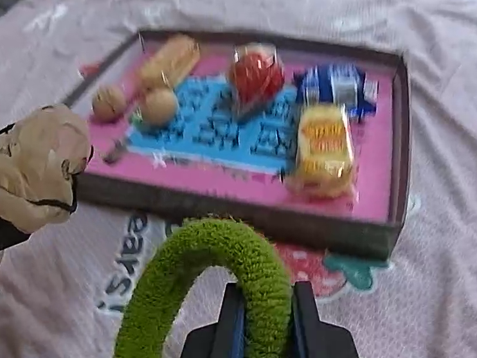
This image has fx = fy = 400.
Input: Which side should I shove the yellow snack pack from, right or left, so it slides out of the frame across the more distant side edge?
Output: right
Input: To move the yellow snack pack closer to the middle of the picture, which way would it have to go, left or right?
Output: left
